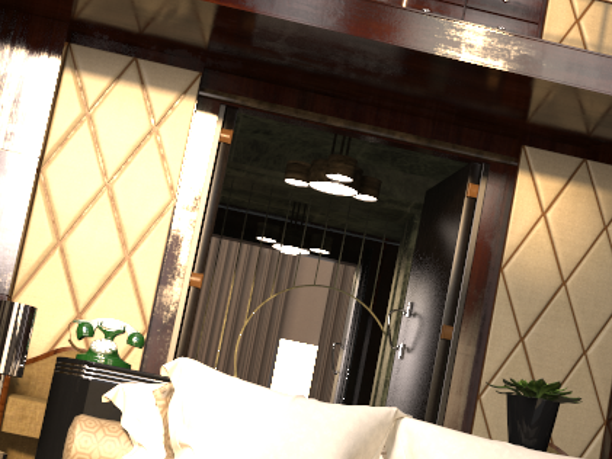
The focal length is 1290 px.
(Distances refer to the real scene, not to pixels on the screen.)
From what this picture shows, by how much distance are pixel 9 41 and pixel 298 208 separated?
2515 mm

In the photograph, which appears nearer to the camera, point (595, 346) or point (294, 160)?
point (595, 346)

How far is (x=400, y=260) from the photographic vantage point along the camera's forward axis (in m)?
7.75

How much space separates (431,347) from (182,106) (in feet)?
5.23

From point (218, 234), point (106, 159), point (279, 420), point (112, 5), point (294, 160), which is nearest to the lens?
point (279, 420)

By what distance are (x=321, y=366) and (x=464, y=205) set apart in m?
1.91

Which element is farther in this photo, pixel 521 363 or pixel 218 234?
pixel 218 234

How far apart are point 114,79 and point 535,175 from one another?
6.39 feet

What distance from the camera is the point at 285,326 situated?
7.59m

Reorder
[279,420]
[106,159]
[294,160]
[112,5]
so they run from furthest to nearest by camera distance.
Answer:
1. [294,160]
2. [106,159]
3. [112,5]
4. [279,420]

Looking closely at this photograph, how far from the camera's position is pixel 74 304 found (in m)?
5.58

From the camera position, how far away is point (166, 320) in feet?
18.8

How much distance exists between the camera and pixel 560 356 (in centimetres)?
578

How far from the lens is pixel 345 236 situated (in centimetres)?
773

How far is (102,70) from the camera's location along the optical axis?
576cm

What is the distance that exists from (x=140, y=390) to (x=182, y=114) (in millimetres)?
2788

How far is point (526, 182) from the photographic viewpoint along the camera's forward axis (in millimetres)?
5906

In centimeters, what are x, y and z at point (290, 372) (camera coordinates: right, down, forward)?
(-9, 84, 755)

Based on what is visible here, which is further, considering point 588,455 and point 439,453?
point 588,455

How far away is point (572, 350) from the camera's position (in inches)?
228

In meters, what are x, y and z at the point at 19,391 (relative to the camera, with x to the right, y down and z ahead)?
(-1.17, 0.66, 5.24)

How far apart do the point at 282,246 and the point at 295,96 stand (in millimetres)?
1838

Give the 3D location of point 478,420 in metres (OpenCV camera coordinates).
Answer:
(0.77, 0.85, 5.70)
